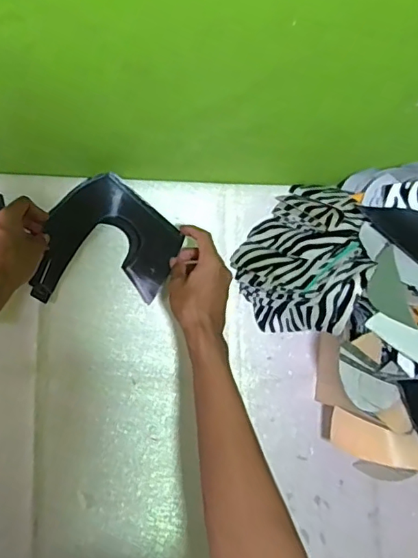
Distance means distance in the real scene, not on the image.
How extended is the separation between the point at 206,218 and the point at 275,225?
96 millimetres

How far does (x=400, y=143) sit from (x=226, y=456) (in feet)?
1.38

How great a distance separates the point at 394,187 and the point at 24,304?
0.52m

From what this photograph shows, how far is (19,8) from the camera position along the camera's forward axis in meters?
0.35

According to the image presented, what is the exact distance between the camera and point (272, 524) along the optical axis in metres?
0.46

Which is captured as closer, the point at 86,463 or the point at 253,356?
the point at 86,463

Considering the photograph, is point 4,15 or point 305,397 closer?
point 4,15

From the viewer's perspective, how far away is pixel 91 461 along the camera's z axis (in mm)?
672

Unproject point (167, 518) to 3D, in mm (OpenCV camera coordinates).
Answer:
(-62, 303, 691)

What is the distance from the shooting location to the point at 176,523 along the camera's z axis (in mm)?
694

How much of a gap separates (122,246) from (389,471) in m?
0.45

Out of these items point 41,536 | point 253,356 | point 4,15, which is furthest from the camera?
point 253,356

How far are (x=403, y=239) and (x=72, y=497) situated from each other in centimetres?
53.5

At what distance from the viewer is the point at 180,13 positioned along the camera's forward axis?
0.37m

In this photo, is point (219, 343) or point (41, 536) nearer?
point (219, 343)

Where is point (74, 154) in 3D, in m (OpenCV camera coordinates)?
(-0.181, -0.166, 0.651)

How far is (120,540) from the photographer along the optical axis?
2.192 feet

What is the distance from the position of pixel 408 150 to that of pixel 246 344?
1.053ft

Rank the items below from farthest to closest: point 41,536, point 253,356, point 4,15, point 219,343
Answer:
point 253,356
point 41,536
point 219,343
point 4,15

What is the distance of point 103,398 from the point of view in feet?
2.24

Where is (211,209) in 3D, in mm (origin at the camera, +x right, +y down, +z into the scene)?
(-3, -103, 760)

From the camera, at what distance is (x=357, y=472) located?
2.462ft

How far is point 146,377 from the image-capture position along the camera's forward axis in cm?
70.0
